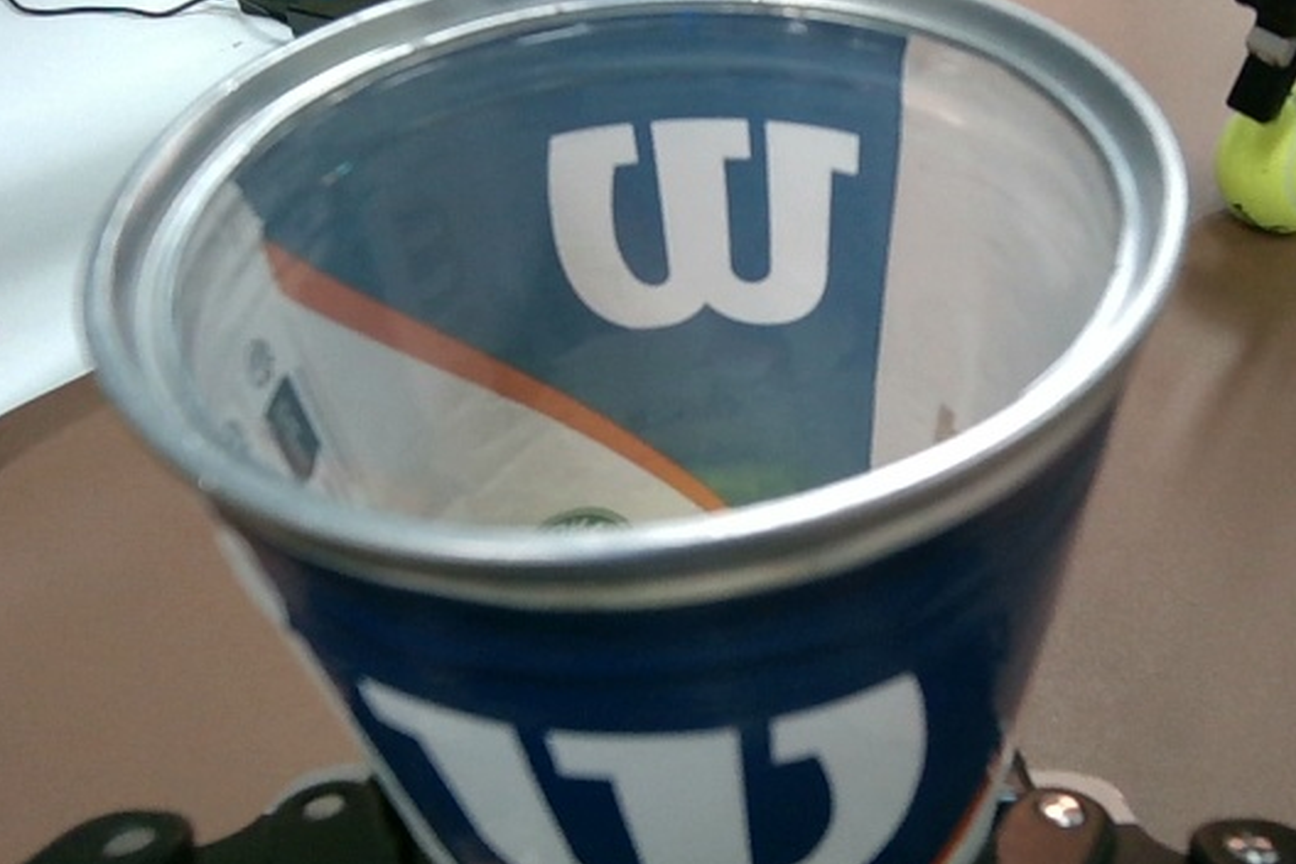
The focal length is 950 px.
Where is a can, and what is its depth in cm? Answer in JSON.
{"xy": [627, 339], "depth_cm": 14.3}
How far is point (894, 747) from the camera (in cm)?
7.8
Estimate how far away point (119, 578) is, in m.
0.300
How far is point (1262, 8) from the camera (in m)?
0.372
